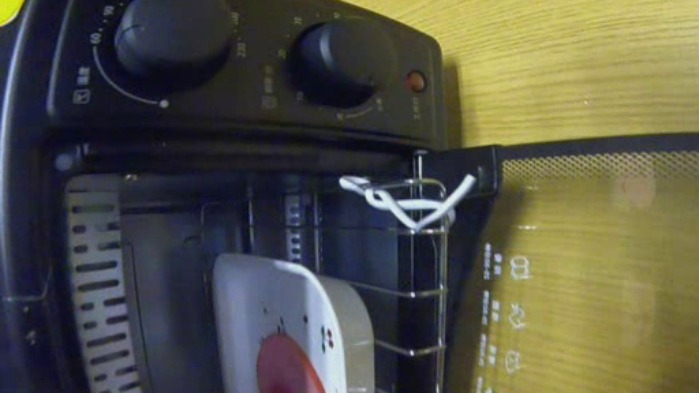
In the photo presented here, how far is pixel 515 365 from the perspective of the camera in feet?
0.617

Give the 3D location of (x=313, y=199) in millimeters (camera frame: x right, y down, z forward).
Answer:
(-18, 2, 218)

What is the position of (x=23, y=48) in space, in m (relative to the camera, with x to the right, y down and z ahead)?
(-0.095, -0.058, 0.100)

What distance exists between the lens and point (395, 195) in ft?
0.566

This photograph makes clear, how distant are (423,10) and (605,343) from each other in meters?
0.230

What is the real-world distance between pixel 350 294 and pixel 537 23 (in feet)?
0.572

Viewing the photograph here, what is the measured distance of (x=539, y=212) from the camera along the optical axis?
0.187 metres

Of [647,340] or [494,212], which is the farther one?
[494,212]

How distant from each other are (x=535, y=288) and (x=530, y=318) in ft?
0.054

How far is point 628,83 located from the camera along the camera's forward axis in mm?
160

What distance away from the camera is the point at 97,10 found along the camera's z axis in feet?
0.372

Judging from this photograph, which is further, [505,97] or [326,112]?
[505,97]

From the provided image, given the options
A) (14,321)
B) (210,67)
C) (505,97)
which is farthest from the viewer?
(505,97)

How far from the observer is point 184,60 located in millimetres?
120

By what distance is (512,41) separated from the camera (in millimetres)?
205

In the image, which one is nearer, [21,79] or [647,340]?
[21,79]

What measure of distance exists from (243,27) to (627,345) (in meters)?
0.201

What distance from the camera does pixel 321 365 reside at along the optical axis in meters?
0.179

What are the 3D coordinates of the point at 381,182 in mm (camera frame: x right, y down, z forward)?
(13, -7, 178)

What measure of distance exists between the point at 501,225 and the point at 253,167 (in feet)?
0.392

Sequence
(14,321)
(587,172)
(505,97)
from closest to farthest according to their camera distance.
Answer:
(14,321) → (587,172) → (505,97)

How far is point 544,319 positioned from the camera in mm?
180

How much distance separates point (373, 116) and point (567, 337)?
0.443 ft
